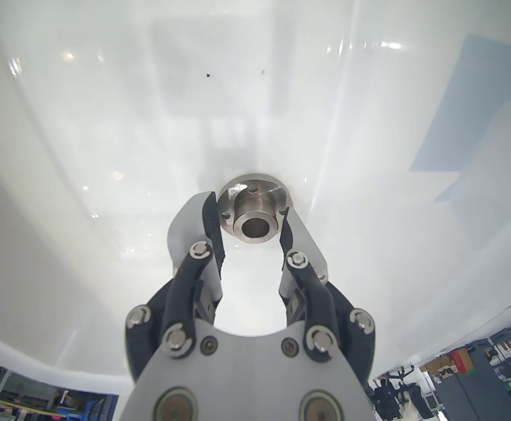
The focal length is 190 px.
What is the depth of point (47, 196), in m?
0.133
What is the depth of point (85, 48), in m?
0.083
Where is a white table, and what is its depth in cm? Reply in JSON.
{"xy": [119, 119], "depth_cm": 10.3}
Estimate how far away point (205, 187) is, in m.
0.133
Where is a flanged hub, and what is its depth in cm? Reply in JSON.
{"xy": [253, 212], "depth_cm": 12.1}
